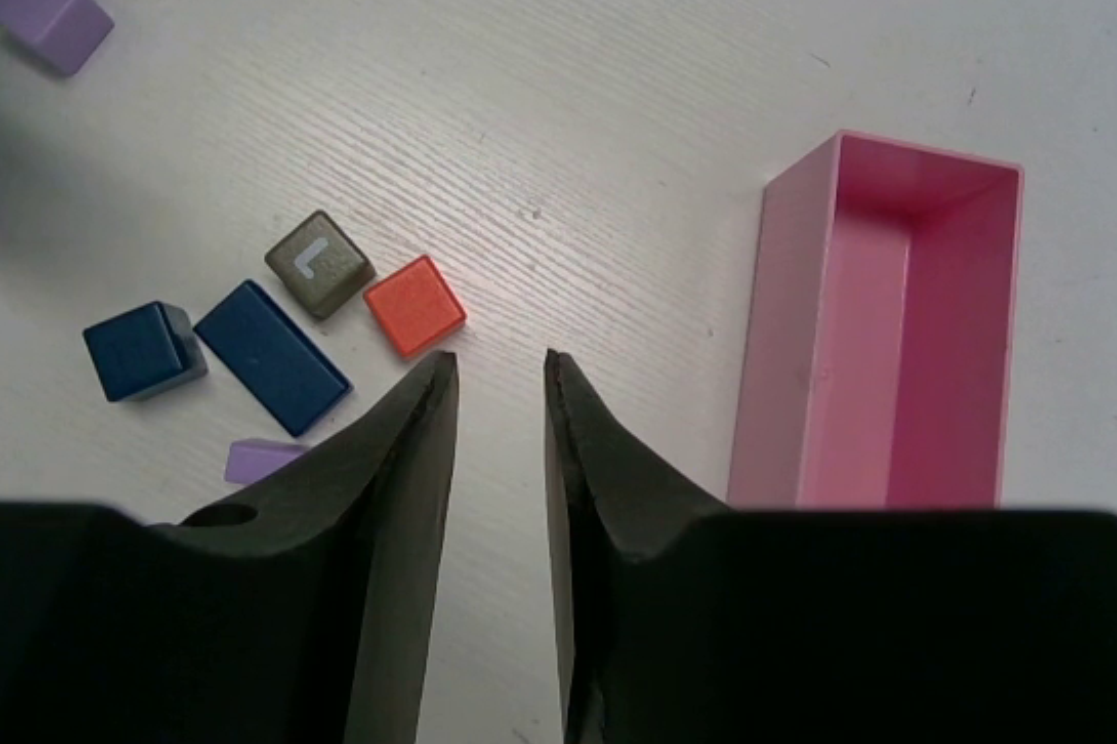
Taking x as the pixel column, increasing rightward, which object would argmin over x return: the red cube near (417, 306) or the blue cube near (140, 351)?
the blue cube
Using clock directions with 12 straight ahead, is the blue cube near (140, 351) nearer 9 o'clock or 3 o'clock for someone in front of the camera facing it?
3 o'clock
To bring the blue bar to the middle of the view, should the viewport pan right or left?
left
